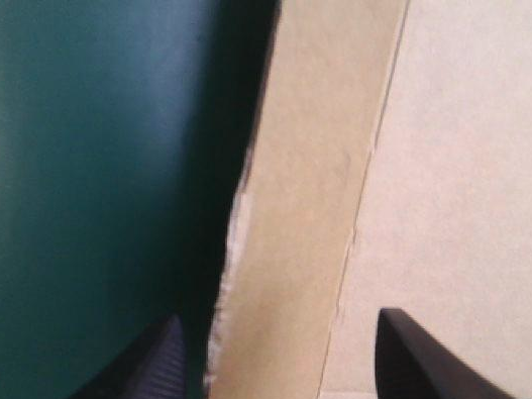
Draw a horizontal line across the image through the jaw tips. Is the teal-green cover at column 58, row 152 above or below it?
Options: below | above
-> above
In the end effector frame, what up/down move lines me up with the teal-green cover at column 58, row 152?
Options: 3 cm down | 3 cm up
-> 3 cm up
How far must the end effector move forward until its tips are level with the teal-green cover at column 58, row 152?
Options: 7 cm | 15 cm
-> 7 cm
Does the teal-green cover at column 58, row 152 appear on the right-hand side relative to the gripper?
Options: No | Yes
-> No
